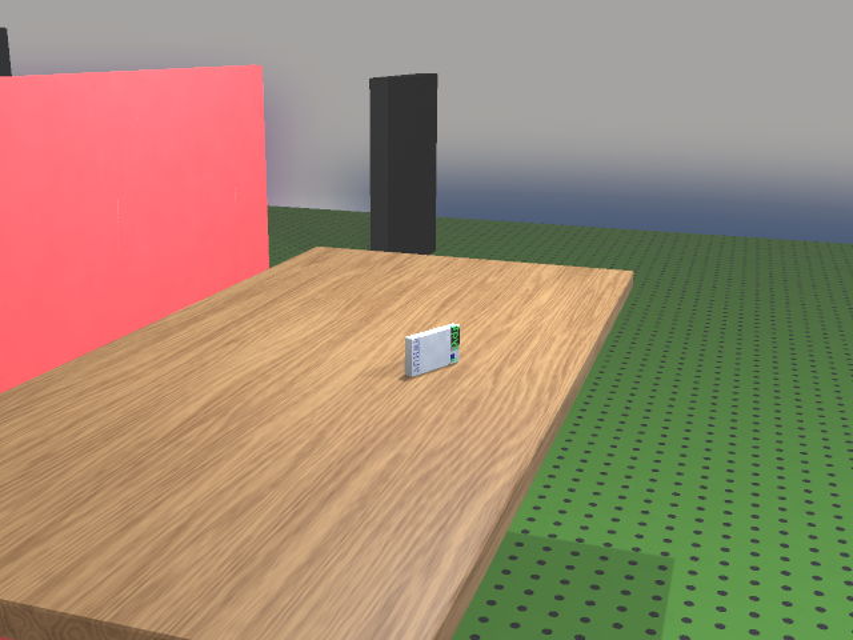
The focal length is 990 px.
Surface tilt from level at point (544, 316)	0°
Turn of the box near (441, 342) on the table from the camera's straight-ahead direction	43°
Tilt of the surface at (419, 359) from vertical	0°
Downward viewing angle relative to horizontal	16°
